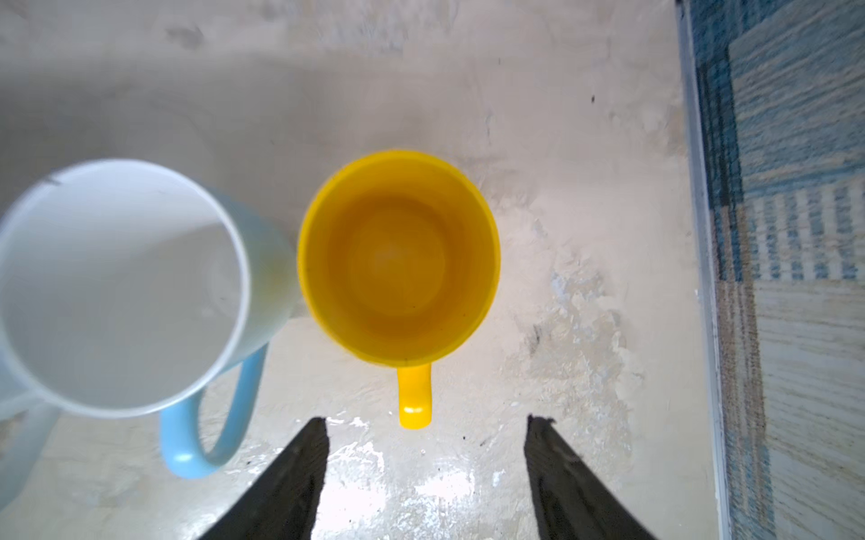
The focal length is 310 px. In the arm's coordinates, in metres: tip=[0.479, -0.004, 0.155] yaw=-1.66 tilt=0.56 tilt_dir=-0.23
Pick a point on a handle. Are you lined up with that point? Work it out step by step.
Handle: at (190, 464)
Where the gripper would land: (415, 394)
Offset right in the image ≈ -0.089 m
Offset up in the image ≈ -0.020 m
Image right, in the arm's axes = (cos(yaw), sin(yaw)) = (cos(-1.66), sin(-1.66)) = (-0.089, -0.996)
Image up, in the arm's axes = (-sin(yaw), cos(yaw)) = (0.996, -0.089)
Move = offset right × image right + offset up × image up = -0.089 × (-0.089, -0.996) + (-0.020) × (0.996, -0.089) = (-0.012, 0.090) m
Target = tip + move = (0.479, -0.004) + (-0.012, 0.090) = (0.467, 0.086) m
Distance to move = √((-0.012)² + 0.090²) = 0.091 m
Lined up (within 0.02 m)? 0.091 ≥ 0.02, so no
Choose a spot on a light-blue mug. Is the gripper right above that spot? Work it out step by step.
Light-blue mug: at (115, 338)
Where the gripper would land: (415, 394)
Offset right in the image ≈ -0.130 m
Offset up in the image ≈ 0.025 m
Image right, in the arm's axes = (cos(yaw), sin(yaw)) = (cos(-1.66), sin(-1.66)) = (-0.089, -0.996)
Image up, in the arm's axes = (-sin(yaw), cos(yaw)) = (0.996, -0.089)
Move = offset right × image right + offset up × image up = -0.130 × (-0.089, -0.996) + 0.025 × (0.996, -0.089) = (0.036, 0.127) m
Target = tip + move = (0.479, -0.004) + (0.036, 0.127) = (0.515, 0.123) m
Distance to move = √(0.036² + 0.127²) = 0.132 m
Lined up (within 0.02 m)? 0.132 ≥ 0.02, so no
